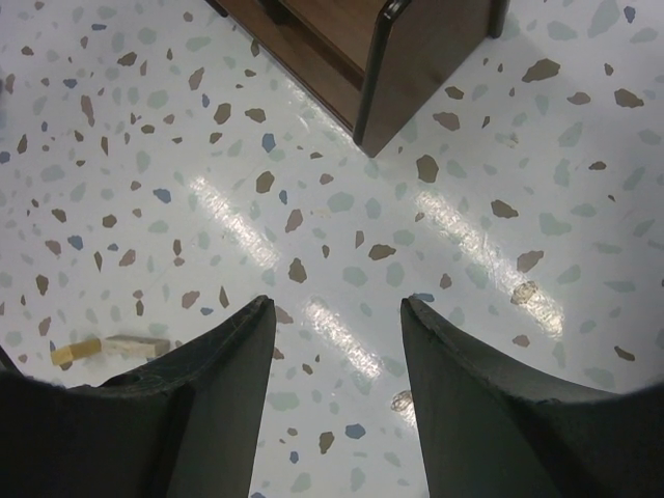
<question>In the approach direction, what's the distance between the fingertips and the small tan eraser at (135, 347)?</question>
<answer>3.0 inches</answer>
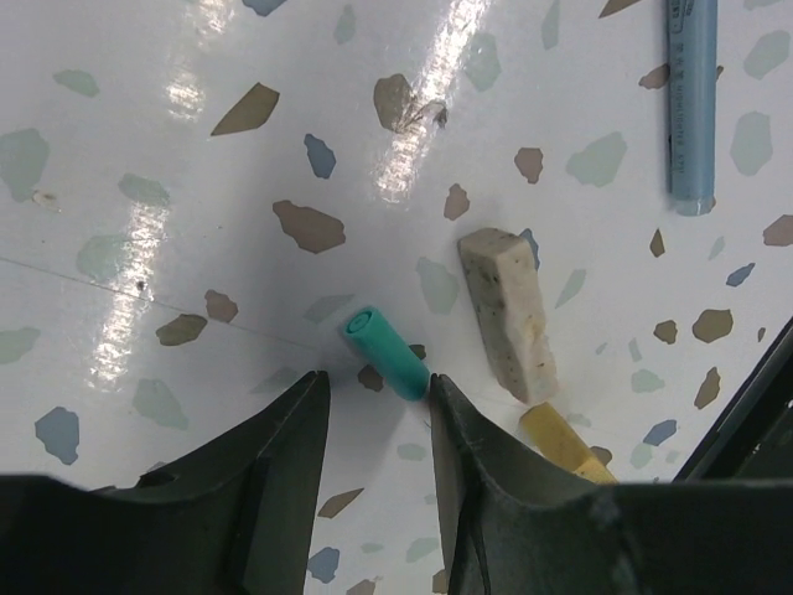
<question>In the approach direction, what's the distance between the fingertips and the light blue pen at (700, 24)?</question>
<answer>2.3 inches</answer>
